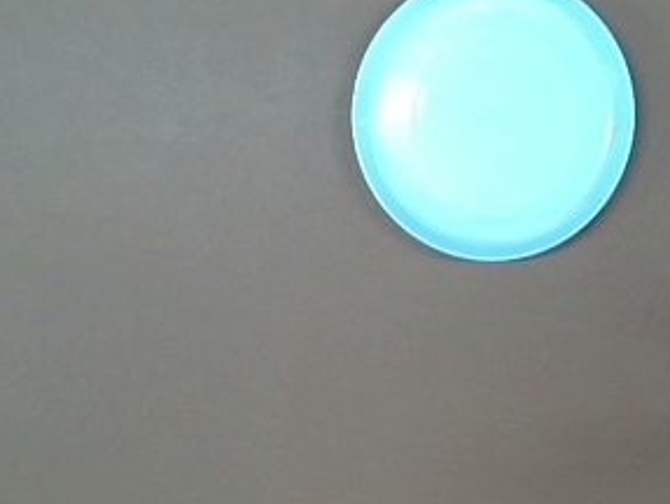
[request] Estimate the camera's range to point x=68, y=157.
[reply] 67.5 centimetres
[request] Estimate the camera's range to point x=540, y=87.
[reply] 60.1 centimetres
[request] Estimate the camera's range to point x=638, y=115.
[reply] 59.7 centimetres
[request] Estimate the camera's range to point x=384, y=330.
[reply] 64.2 centimetres
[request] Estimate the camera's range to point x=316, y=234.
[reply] 64.6 centimetres
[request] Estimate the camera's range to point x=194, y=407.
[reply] 67.4 centimetres
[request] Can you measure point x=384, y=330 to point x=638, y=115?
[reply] 22.8 centimetres
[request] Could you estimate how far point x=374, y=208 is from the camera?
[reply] 63.7 centimetres
